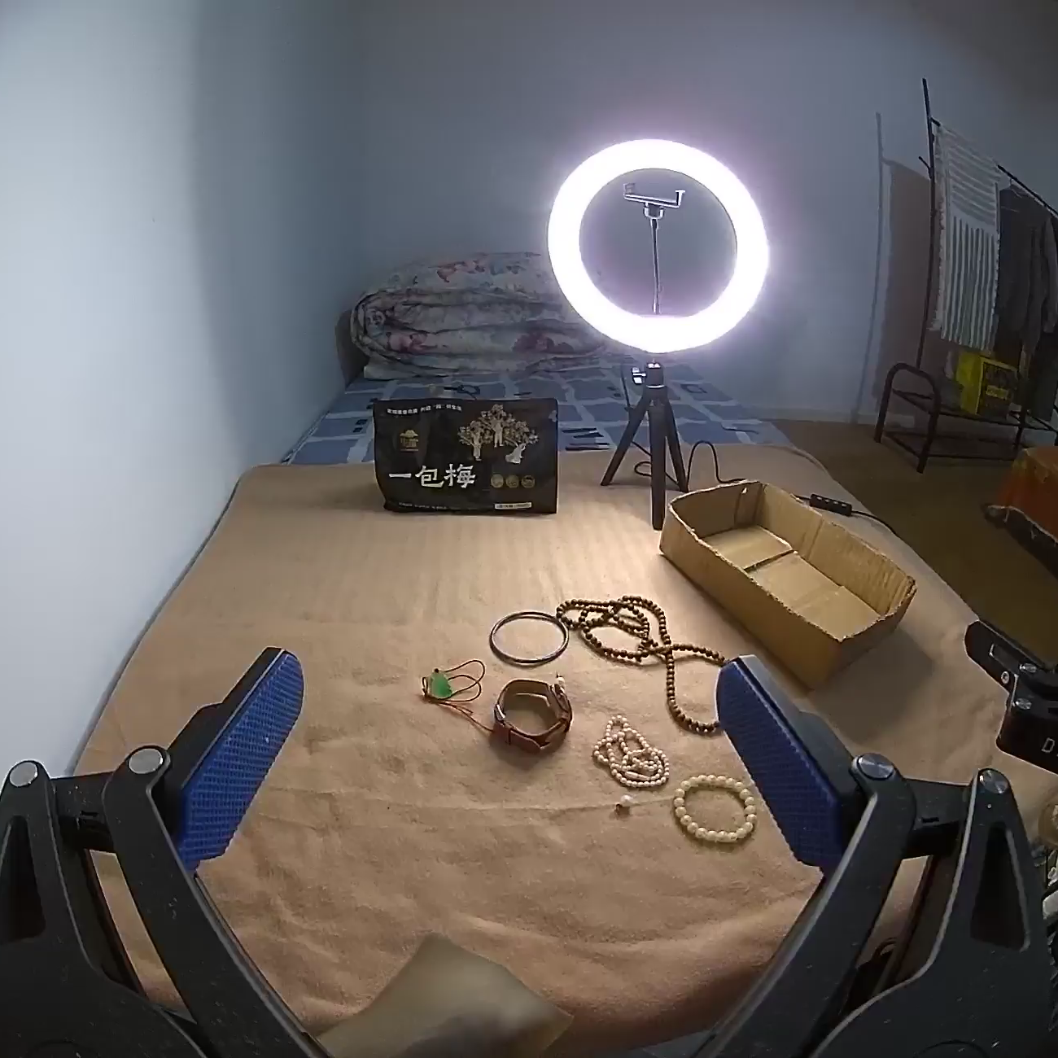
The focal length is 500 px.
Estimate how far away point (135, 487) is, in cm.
44.8
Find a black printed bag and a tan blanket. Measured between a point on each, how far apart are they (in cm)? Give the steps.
Black printed bag: at (446, 453), depth ≈ 62.4 cm
Tan blanket: at (391, 824), depth ≈ 28.5 cm
Gap across the image ≈ 28.5 cm
Depth gap = 62.4 − 28.5 = 33.9 cm
Distance = √(gap across the image² + depth gap²) = √(28.5² + 33.9²) = 44.3 cm
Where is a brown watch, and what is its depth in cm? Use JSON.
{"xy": [550, 696], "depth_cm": 37.0}
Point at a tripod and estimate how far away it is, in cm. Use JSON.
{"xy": [654, 402], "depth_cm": 59.8}
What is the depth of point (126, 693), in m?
0.352
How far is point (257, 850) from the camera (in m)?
0.254
